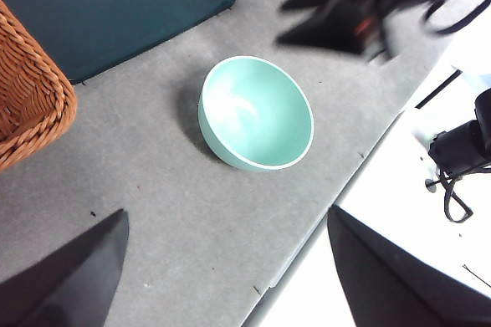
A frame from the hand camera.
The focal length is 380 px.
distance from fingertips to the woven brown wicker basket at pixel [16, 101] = 25.1 cm
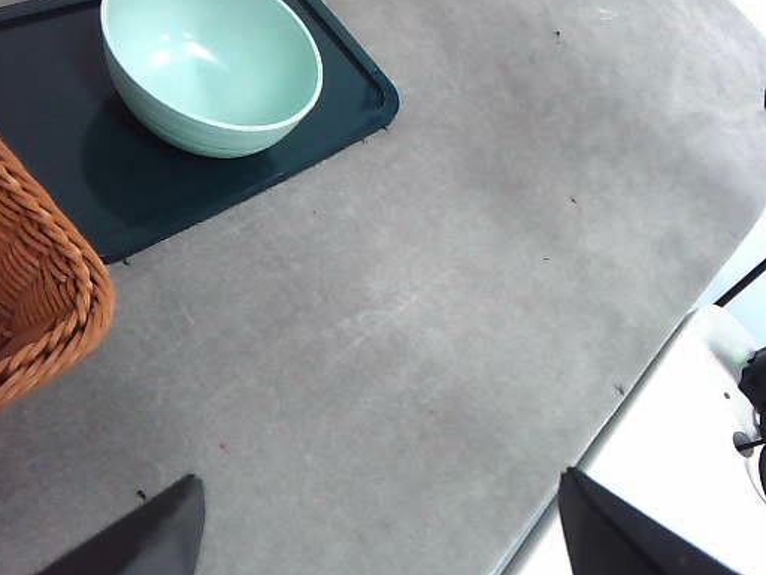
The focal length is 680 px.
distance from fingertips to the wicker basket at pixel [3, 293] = 25.3 cm
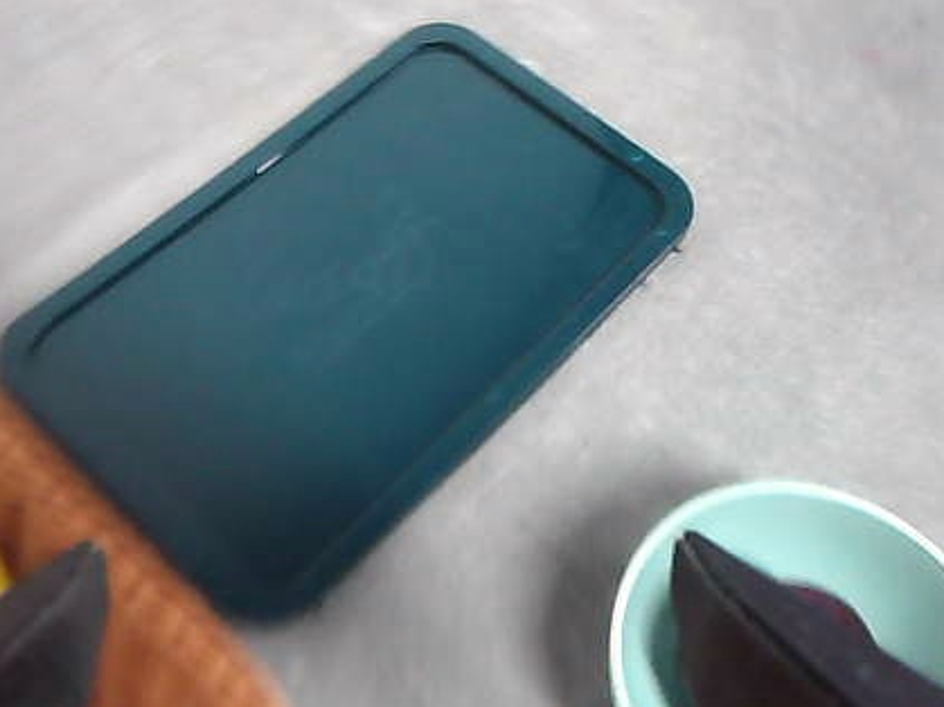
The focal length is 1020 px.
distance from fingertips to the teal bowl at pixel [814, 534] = 26.9 cm
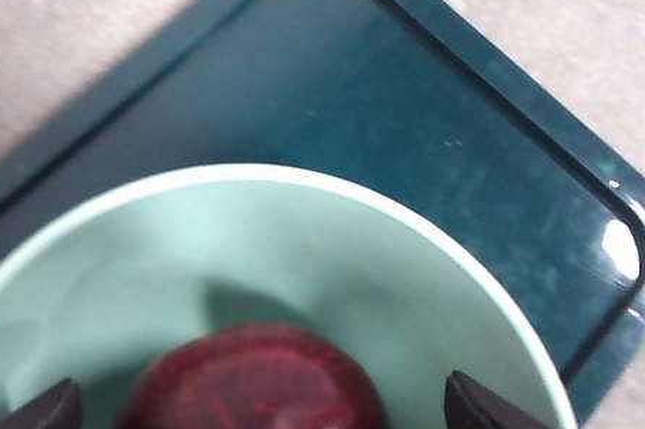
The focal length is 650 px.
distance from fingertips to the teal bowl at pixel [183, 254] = 4.4 cm
